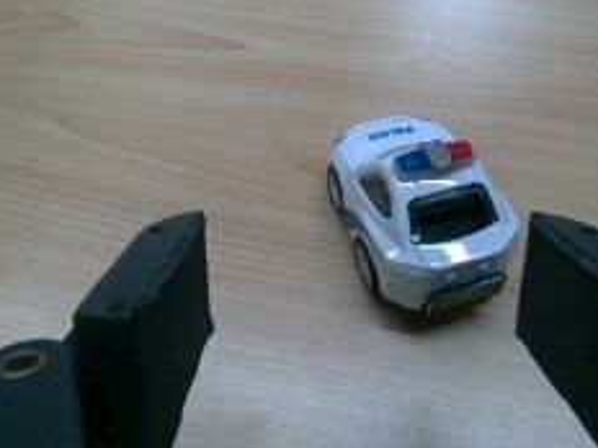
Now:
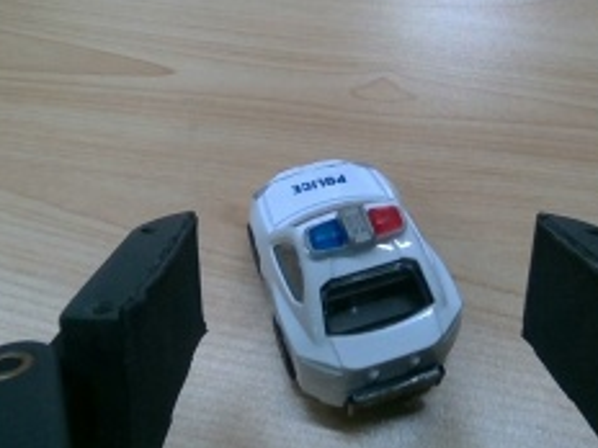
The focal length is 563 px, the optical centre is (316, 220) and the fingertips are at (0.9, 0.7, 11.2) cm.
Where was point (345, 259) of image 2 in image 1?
[428, 182]
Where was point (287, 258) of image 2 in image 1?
[374, 186]
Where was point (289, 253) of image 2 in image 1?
[377, 181]
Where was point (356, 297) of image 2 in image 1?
[433, 216]
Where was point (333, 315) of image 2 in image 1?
[417, 229]
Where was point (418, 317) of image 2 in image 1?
[487, 230]
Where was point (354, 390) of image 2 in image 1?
[433, 291]
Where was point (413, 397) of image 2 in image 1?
[478, 305]
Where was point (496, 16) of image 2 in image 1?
[527, 3]
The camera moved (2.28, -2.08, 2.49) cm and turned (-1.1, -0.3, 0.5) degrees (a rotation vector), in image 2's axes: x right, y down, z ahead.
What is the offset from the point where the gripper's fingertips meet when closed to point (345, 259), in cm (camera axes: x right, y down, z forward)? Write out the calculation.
Match in image 1: (428, 182)
Lens distortion: small
With the camera's turn undone = (428, 182) rotated by (1.1, 0.3, -0.5) degrees = (431, 170)
Shift in y = 170 - 259 = -89 px
Pixels from centre = 170 - 220 = -50 px
Depth = (focal length × move down - pixels from centre × move ahead) / shift = (563 × (-2.08) - (-50) × 2.49) / (-89) = (-1171.04 - (-124.5)) / (-89) = -1046.54 / (-89) = 11.8 cm
Right of the camera = (x - centre x) × depth / focal length = (345 - 316) × 11.8 / 563 = 0.6 cm
Down from the camera = (y - centre y) × depth / focal length = (259 - 220) × 11.8 / 563 = 0.8 cm
From the fingertips = (right, down, depth) - fingertips = (0.6, 0.8, 11.8) - (0.9, 0.7, 11.2) = (-0.3, 0.1, 0.6) cm
Between the fingers? yes
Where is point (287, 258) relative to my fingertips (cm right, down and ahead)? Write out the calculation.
Match in image 1: (374, 186)
Lens distortion: small
With the camera's turn undone = (374, 186) rotated by (1.1, 0.3, -0.5) degrees = (377, 175)
Shift in x = 377 - 287 = 90 px
Pixels from centre = 377 - 316 = 61 px
Depth = (focal length × move right - pixels from centre × move ahead) / shift = (563 × 2.28 - 61 × 2.49) / 90 = (1283.64 - 151.89) / 90 = 1131.75 / 90 = 12.6 cm
Right of the camera = (x - centre x) × depth / focal length = (287 - 316) × 12.6 / 563 = -0.6 cm
Down from the camera = (y - centre y) × depth / focal length = (258 - 220) × 12.6 / 563 = 0.9 cm
From the fingertips = (right, down, depth) - fingertips = (-0.6, 0.9, 12.6) - (0.9, 0.7, 11.2) = (-1.5, 0.2, 1.4) cm
Between the fingers? maybe
